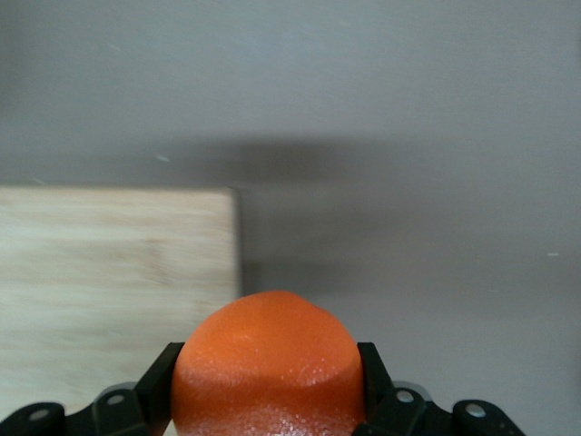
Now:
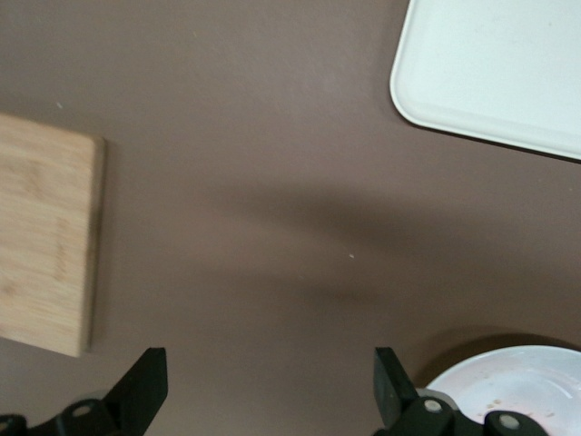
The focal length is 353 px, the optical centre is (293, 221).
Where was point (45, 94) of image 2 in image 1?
[142, 147]
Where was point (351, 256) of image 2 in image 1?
[552, 255]
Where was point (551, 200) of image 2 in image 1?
out of view
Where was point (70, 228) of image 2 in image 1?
[212, 309]
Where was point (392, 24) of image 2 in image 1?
out of view
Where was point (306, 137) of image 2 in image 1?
[497, 130]
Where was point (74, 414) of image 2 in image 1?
on the gripper
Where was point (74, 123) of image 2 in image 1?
[189, 176]
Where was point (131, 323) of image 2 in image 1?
hidden
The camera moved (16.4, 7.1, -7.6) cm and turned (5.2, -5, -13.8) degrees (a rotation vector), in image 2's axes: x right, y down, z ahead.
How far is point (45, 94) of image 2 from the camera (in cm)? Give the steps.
In image 1: (142, 147)
Lens distortion: small
Without the rotation = (142, 147) rotated by (-5.2, 5, 13.8) degrees = (196, 153)
Disparity in x = 196 - 45 = 151 px
Pixels from centre = 196 - 293 = -97 px
Depth = (focal length * move right - pixels from centre * move ahead) / disparity = (353 * 16.4 - (-97) * (-7.6)) / 151 = (5789.2 - 737.2) / 151 = 5052 / 151 = 33.5 cm
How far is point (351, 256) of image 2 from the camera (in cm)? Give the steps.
In image 1: (552, 255)
Lens distortion: small
Without the rotation = (552, 255) rotated by (-5.2, 5, 13.8) degrees = (587, 362)
Disparity in x = 587 - 351 = 236 px
Pixels from centre = 587 - 293 = 294 px
Depth = (focal length * move right - pixels from centre * move ahead) / disparity = (353 * 16.4 - 294 * (-7.6)) / 236 = (5789.2 - (-2234.4)) / 236 = 8023.6 / 236 = 34.0 cm
